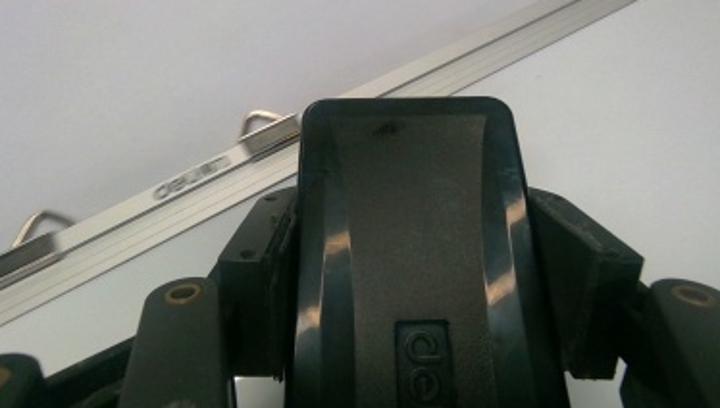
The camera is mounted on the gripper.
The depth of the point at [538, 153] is 12.6 centimetres.
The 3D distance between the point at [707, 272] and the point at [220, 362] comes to 12.6 centimetres.
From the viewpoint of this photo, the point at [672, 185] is 12.2 centimetres away.
